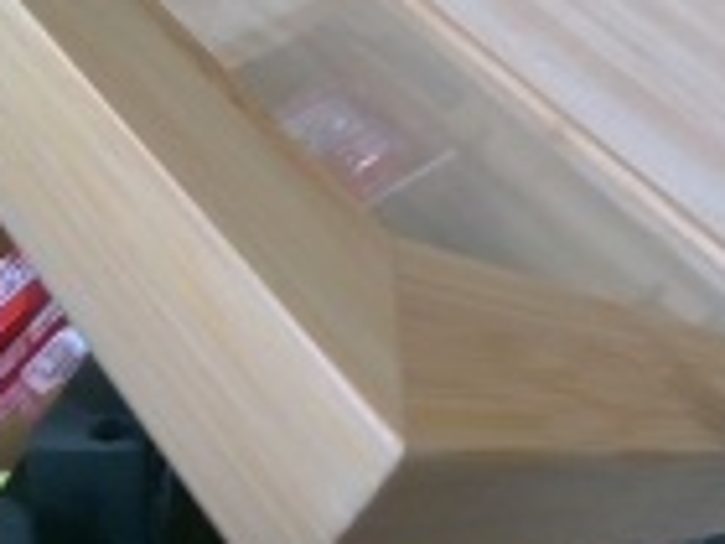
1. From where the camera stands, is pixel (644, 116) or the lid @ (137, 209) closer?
lid @ (137, 209)
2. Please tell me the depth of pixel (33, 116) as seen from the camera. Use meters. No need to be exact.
0.07
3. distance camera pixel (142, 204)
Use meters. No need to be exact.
0.07
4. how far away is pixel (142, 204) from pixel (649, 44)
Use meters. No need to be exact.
0.40
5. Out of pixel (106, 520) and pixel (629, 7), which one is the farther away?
pixel (629, 7)
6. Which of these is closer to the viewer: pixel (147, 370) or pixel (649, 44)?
pixel (147, 370)
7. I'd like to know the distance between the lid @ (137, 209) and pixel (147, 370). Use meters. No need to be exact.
0.01
